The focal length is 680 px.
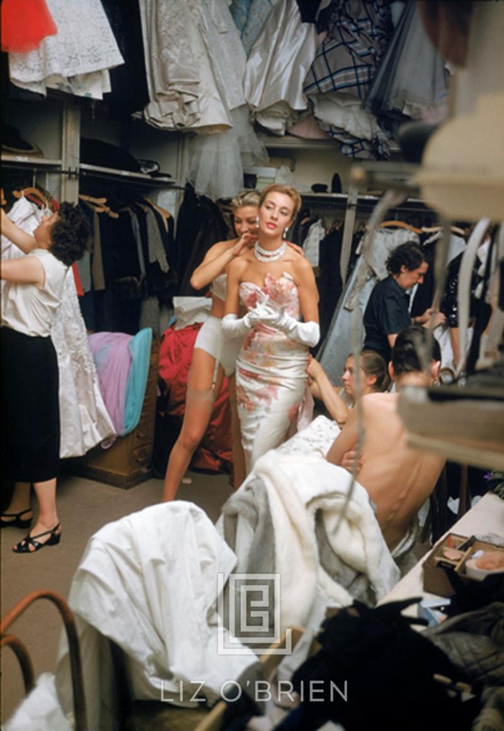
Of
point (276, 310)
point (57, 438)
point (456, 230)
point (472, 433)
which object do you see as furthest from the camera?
point (456, 230)

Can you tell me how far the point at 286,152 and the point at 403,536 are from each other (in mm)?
2336

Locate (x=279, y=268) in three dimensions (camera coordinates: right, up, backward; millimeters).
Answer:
(78, 278, -1935)

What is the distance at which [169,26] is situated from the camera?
2377 millimetres

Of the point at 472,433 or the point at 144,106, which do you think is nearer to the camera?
the point at 472,433

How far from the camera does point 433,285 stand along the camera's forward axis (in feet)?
9.59

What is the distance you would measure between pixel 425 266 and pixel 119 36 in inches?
53.0

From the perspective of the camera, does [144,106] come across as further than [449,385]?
Yes

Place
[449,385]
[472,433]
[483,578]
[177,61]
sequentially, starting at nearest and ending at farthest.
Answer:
[472,433] → [449,385] → [483,578] → [177,61]

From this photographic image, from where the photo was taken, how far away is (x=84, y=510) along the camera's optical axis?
5.33ft

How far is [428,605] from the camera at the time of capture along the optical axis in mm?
1078

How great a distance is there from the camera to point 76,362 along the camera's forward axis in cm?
203

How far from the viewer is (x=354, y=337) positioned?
0.49 metres

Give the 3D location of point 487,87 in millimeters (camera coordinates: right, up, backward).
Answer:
(175, 207, -504)

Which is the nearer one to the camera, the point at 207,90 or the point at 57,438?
the point at 57,438

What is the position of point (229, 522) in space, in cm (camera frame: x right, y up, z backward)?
(-4, -27, -117)

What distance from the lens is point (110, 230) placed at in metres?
2.68

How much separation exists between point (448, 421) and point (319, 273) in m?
2.81

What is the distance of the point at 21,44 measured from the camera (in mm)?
1075

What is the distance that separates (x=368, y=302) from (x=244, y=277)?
761mm

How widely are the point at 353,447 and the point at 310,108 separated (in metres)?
2.03

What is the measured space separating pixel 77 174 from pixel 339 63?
4.22 feet

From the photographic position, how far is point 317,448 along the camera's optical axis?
5.71ft
